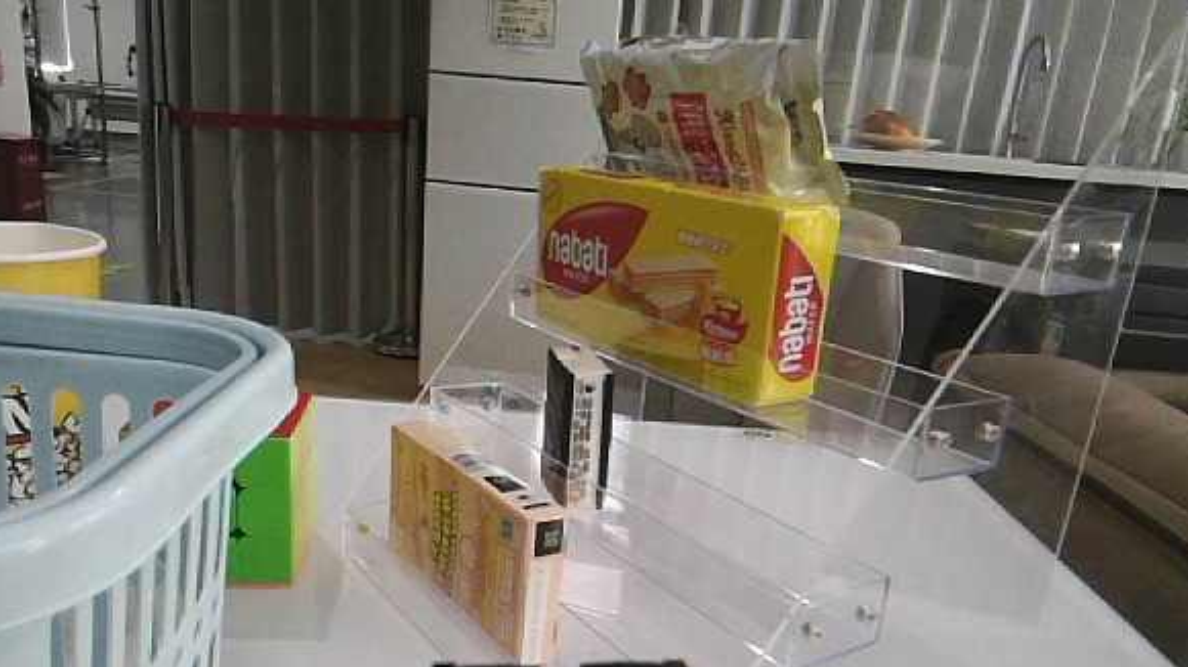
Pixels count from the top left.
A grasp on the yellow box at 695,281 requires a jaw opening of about 4 in.
